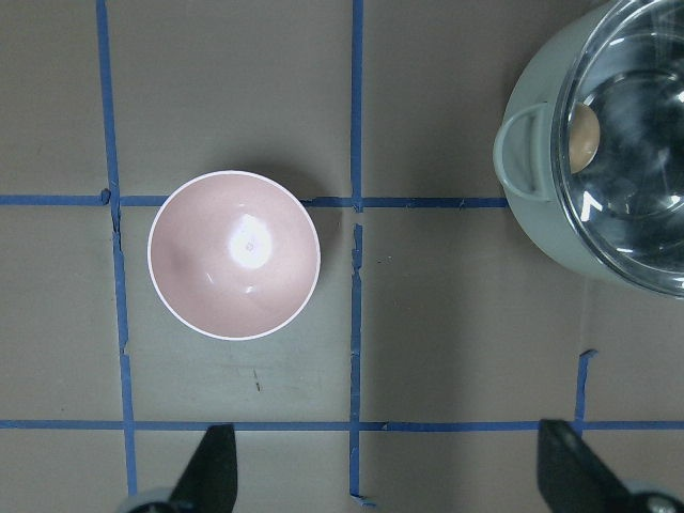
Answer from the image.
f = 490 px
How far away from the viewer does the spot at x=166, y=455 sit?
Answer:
About 53.0 centimetres.
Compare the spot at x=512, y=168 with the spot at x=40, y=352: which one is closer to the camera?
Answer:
The spot at x=512, y=168.
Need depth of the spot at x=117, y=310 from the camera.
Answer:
About 50.4 centimetres.
